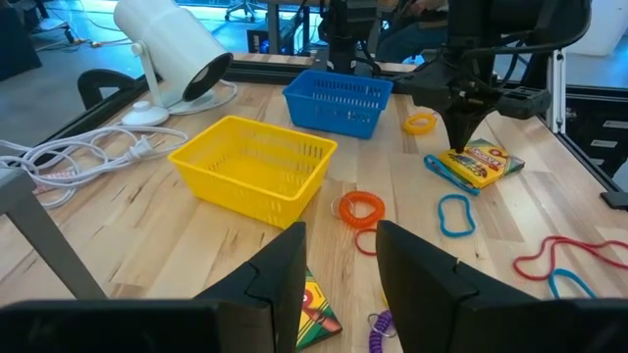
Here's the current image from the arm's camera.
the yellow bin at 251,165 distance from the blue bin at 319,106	135 mm
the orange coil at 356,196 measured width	50 mm
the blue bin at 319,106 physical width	143 mm
